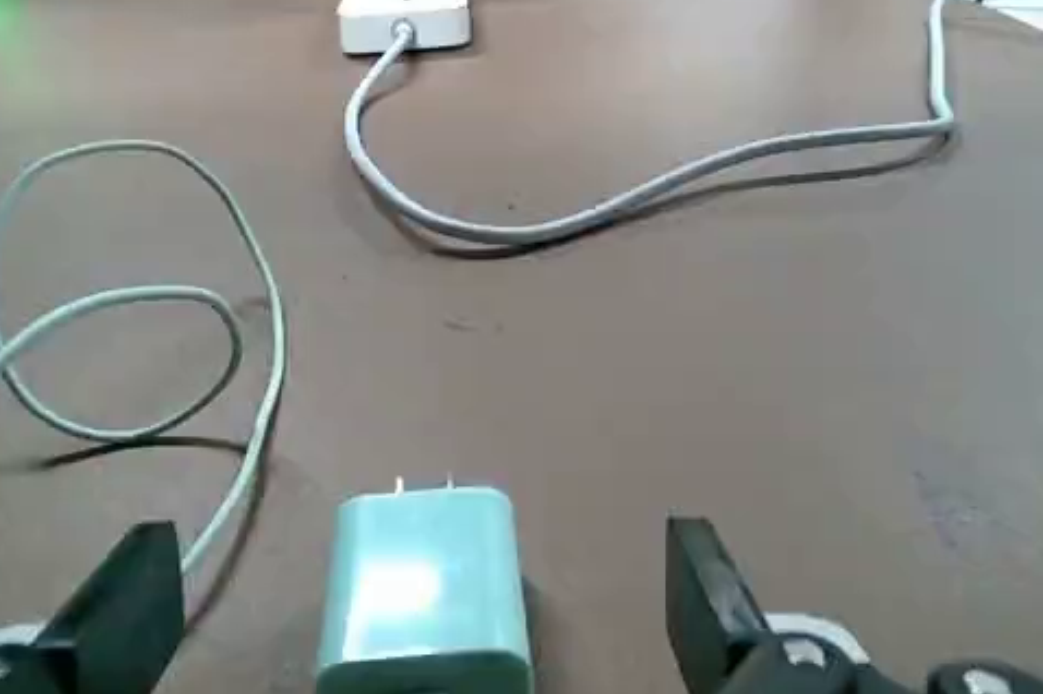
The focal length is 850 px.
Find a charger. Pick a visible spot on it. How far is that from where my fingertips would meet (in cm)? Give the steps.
Where the fingertips would meet: at (430, 526), depth ≈ 15.6 cm
Charger: at (428, 612), depth ≈ 16.5 cm
Ahead = object depth − fingertip depth = 16.5 − 15.6 = 0.9 cm
Right of the fingertips ≈ -0.1 cm
Down from the fingertips ≈ 2.0 cm
Distance = √(ahead² + right² + down²) = √(0.9² + (-0.1)² + 2.0²) = 2.2 cm
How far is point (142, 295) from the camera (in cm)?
31.9
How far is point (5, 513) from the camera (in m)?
0.23
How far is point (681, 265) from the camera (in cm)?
31.6
